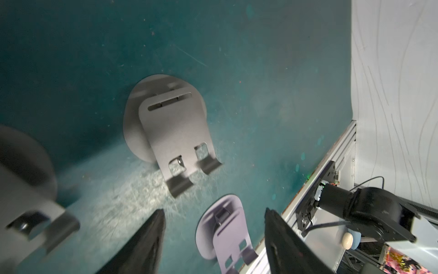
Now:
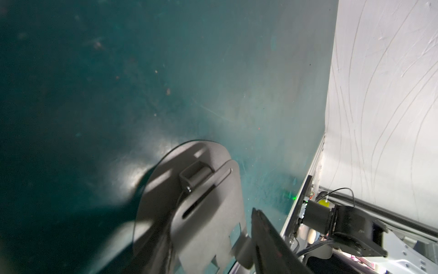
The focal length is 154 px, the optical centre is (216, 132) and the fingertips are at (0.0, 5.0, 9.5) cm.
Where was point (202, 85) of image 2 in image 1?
[178, 34]
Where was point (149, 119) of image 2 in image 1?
[140, 47]
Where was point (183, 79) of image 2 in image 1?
[163, 27]
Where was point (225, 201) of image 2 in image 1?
[191, 121]
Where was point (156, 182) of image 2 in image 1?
[137, 94]
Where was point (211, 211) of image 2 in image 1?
[176, 122]
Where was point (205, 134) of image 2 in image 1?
[180, 71]
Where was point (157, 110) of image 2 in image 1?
[146, 42]
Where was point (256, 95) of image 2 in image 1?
[234, 52]
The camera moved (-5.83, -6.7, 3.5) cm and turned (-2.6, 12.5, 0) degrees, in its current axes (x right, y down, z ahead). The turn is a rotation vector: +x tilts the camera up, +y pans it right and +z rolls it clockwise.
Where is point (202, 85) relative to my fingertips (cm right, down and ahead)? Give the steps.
In image 1: (178, 34)
Lens distortion: small, but non-square pixels can throw off triangulation
Depth by eye ≈ 9.7 cm
Right of the camera ≈ -0.9 cm
Down from the camera ≈ -2.7 cm
Offset = (right, down, depth) - fingertips = (-0.9, -2.7, 9.7) - (0.0, 5.0, 9.5) = (-0.9, -7.7, 0.2) cm
If I closed now, would that point be between the fingertips? no
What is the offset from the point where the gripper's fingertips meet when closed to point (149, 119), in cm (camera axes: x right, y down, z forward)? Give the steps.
In image 1: (140, 47)
Lens distortion: small, but non-square pixels can throw off triangulation
Depth by eye ≈ 7.6 cm
Right of the camera = (x - centre x) × depth / focal length = (149 - 216) × 7.6 / 154 = -3.3 cm
Down from the camera = (y - centre y) × depth / focal length = (119 - 132) × 7.6 / 154 = -0.6 cm
Offset = (right, down, depth) - fingertips = (-3.3, -0.6, 7.6) - (0.0, 5.0, 9.5) = (-3.3, -5.6, -1.9) cm
If I closed now, would that point be between the fingertips? no
